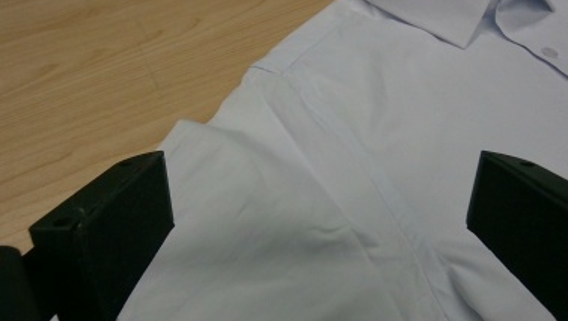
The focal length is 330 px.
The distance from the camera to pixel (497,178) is 8.0 centimetres.
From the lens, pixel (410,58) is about 23.9 centimetres away.
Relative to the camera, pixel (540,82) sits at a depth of 22.3 centimetres.
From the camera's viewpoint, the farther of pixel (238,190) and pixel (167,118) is pixel (167,118).
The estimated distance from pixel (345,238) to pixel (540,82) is 18.4 centimetres.
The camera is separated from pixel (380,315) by 14.9 centimetres.
